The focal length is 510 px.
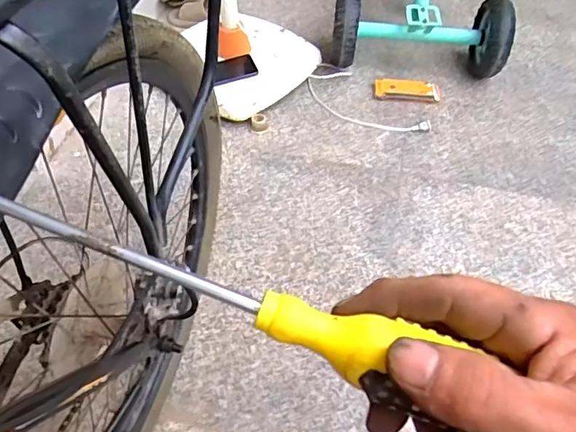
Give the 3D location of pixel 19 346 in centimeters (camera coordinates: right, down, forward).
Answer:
(-26.0, 12.7, 48.9)

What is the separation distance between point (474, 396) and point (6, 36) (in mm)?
216

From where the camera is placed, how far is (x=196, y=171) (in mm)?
718

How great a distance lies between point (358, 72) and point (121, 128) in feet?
2.026

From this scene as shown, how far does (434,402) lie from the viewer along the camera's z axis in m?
0.158

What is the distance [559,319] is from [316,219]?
2.818 feet

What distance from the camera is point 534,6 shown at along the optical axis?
1.451 m

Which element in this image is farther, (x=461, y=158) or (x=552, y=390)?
(x=461, y=158)

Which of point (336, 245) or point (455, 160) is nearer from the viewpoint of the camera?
point (336, 245)

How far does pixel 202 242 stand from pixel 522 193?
2.286ft

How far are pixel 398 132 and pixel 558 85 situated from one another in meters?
0.456

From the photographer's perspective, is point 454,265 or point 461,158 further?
point 461,158

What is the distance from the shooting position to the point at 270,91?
3.852 feet

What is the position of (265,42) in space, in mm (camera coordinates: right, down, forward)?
(-55, -422, 1233)

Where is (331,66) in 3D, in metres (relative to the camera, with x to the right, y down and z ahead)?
(0.111, -0.388, 1.309)

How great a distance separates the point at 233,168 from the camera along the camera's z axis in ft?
3.618

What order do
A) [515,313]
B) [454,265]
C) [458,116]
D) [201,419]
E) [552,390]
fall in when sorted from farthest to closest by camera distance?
[458,116] > [454,265] > [201,419] > [515,313] > [552,390]

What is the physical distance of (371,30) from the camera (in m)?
1.300

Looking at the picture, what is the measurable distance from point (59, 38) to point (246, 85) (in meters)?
0.876

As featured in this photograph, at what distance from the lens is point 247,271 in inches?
37.34

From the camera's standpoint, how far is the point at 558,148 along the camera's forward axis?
1157 millimetres

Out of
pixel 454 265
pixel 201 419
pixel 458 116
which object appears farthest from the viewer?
pixel 458 116

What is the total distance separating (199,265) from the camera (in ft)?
2.717
